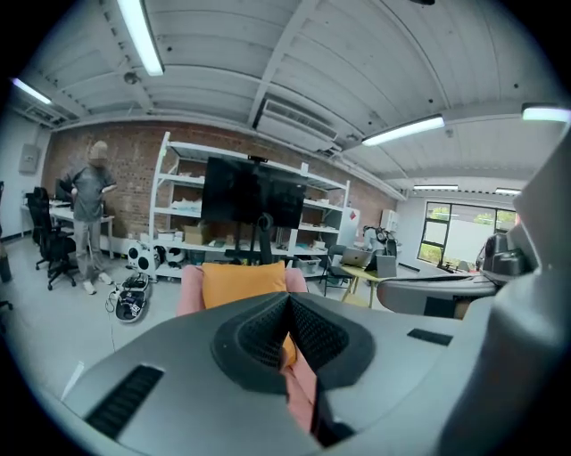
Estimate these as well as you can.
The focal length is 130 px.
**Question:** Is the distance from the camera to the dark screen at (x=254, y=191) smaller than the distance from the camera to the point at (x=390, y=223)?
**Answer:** yes

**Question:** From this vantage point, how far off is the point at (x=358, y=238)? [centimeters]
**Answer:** approx. 366.9 cm

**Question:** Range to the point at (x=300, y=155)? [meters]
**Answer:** approx. 2.536 m

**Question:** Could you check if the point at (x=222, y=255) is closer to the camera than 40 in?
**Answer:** no

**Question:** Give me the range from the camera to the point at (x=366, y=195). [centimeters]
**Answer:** approx. 358.6 cm

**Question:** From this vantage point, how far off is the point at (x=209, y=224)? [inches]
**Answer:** approx. 70.3 in

